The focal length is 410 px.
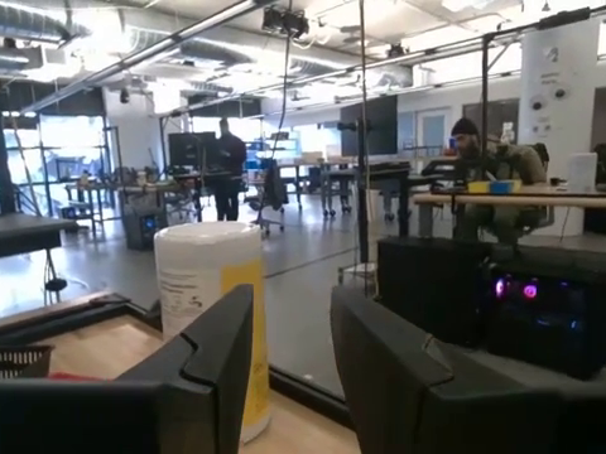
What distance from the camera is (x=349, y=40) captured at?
519.0 cm

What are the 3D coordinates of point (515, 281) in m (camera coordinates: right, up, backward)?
(1.139, -0.296, -2.326)

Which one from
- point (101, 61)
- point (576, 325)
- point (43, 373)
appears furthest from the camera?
point (101, 61)

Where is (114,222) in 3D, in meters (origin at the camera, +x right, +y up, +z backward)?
(-2.474, 0.059, -5.124)

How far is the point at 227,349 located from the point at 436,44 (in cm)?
565.2

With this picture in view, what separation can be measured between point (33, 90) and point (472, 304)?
5171 millimetres

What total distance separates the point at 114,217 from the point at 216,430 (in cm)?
556.5

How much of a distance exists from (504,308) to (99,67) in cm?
482.5

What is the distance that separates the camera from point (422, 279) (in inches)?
98.20

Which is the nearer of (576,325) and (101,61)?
(576,325)

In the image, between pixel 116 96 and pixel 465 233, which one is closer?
pixel 465 233

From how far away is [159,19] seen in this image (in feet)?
13.77

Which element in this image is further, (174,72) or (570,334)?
(174,72)

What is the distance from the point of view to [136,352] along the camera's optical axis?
59.4 cm

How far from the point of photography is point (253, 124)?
5342mm

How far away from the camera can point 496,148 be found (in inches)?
109.62

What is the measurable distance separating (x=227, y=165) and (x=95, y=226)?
6.338 ft

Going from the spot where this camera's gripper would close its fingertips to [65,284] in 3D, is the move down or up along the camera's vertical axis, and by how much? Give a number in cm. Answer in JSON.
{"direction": "down", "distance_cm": 16.2}

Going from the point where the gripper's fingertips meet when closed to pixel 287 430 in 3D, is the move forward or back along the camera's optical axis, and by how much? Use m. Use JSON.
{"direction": "forward", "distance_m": 0.312}

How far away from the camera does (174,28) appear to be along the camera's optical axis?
14.012 ft

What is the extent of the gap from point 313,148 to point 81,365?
4916mm

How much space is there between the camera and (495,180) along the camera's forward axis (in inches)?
101.95

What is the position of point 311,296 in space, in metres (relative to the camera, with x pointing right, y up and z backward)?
(0.056, -0.565, -3.331)

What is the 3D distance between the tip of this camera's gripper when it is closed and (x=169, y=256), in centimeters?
28.3

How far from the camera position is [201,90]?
522.2cm

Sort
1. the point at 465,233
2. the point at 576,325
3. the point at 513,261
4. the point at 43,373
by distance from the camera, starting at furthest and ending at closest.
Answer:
the point at 465,233, the point at 513,261, the point at 576,325, the point at 43,373

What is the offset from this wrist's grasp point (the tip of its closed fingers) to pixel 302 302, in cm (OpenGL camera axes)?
(-1.3, -56.6, -310.0)
